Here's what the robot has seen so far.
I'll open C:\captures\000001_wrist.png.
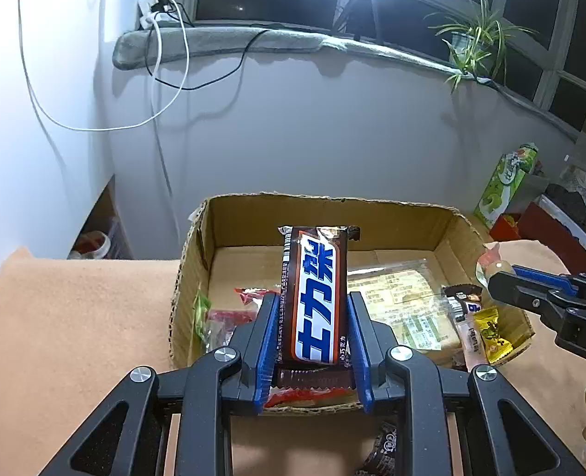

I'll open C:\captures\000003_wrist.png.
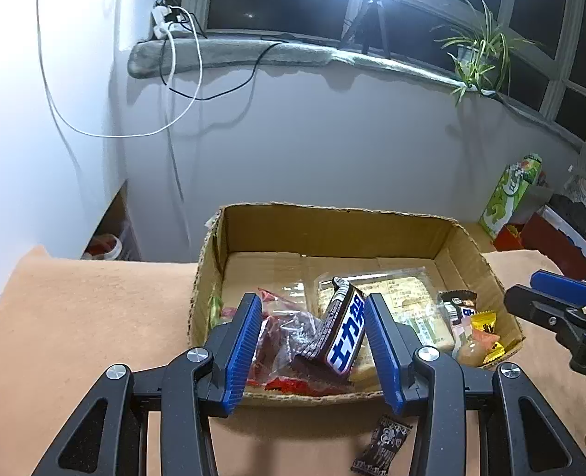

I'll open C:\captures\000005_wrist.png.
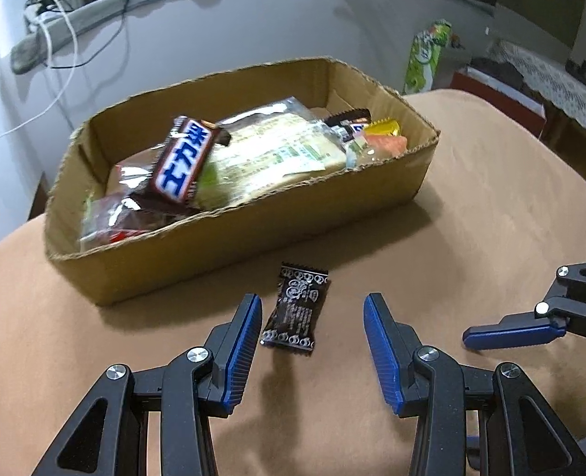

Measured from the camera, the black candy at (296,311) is 152 millimeters away.
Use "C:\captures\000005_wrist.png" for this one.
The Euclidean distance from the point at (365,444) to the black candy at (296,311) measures 82 millimeters.
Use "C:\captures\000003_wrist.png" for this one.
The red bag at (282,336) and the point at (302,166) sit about 542 millimeters from each other.
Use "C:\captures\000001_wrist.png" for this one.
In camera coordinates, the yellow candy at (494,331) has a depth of 181 millimeters.
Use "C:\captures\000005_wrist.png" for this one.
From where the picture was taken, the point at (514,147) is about 271 millimeters away.
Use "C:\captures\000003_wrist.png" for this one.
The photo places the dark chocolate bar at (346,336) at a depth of 161 millimeters.
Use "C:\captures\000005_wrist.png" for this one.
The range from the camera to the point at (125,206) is 133 millimeters.
